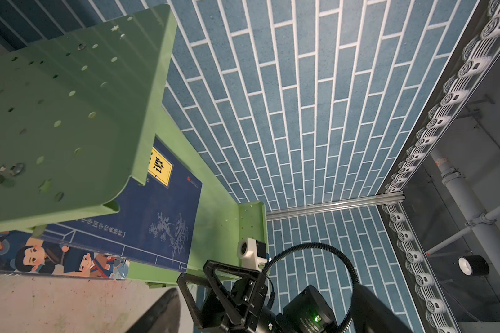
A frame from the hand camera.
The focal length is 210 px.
Question: In the camera image, does the cartoon book located at x=51, y=259 fail to be on the gripper's left?
Answer: no

Question: From the wrist camera's view, if the gripper slides right, is it moving away from or toward the navy book located at x=146, y=234?
Answer: away from

Question: Picture a shutter sliding up over the image from the bottom. Which gets covered first: the navy book located at x=146, y=234 or the yellow label located at x=160, y=167?
Answer: the navy book

Question: Looking through the camera, which side of the cartoon book located at x=51, y=259 does the yellow label located at x=160, y=167 sit on, right or left?
Answer: right

Question: Which of right or left would make the claim 'the yellow label located at x=160, y=167 isn't on the gripper's ___' a lie, judging by the camera view?
Answer: left

